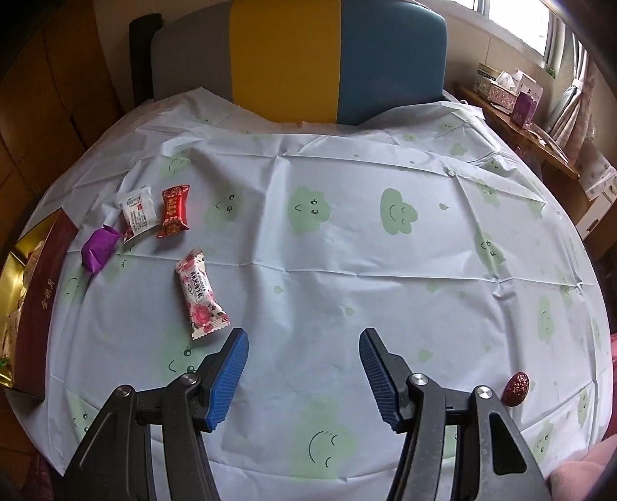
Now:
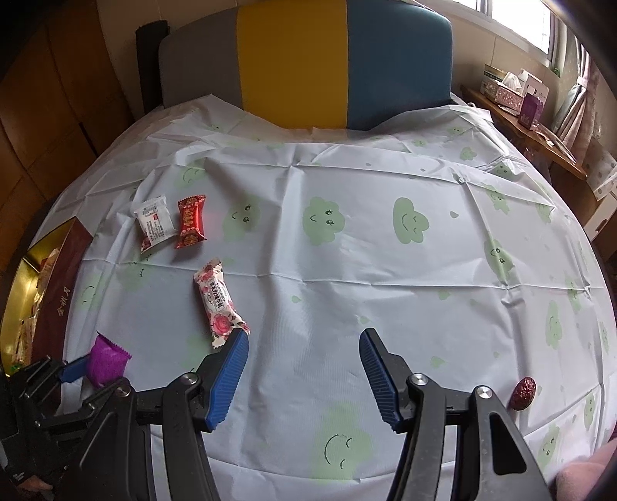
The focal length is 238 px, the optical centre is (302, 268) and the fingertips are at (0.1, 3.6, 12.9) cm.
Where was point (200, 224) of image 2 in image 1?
[183, 214]
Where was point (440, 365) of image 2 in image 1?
[428, 358]
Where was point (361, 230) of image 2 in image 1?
[347, 220]
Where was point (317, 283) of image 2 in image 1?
[300, 273]
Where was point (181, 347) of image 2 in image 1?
[160, 339]
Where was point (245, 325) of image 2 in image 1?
[225, 316]
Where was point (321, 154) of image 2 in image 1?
[308, 144]
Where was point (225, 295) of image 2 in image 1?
[205, 285]
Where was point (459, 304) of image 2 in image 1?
[448, 297]
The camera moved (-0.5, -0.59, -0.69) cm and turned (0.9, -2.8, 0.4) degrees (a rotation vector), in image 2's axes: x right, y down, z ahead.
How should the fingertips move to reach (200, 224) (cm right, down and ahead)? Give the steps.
In image 1: (183, 214)
Lens distortion: too large to triangulate
Depth ≈ 24.0 cm
Right of the camera ≈ -11.1 cm
Down from the camera ≈ -4.8 cm
From the fingertips = (right, down, depth) - fingertips = (-11.1, -4.8, 24.0) - (0.1, 3.6, 12.9) = (-11.2, -8.4, 11.1) cm
Is that point where the fingertips would close? no
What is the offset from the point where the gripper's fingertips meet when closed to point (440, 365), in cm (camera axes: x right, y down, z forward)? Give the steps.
In image 1: (428, 358)
Lens distortion: too large to triangulate
Depth ≈ 16.1 cm
Right of the camera ≈ 11.4 cm
Down from the camera ≈ 8.0 cm
From the fingertips = (right, down, depth) - fingertips = (11.4, 8.0, 16.1) - (0.1, 3.6, 12.9) = (11.3, 4.4, 3.2) cm
Is that point where the fingertips would close? no
